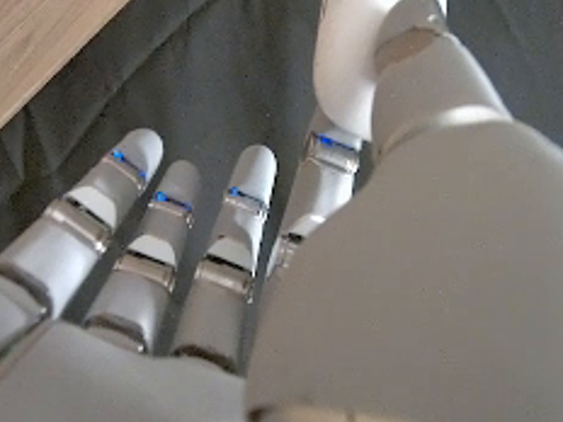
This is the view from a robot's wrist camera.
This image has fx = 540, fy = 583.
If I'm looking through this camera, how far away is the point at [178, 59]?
56.3 cm, roughly.
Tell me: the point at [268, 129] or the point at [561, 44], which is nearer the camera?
The point at [268, 129] sits closer.
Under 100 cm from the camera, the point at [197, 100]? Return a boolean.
True
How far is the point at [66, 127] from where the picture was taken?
Close to 53.8 cm.
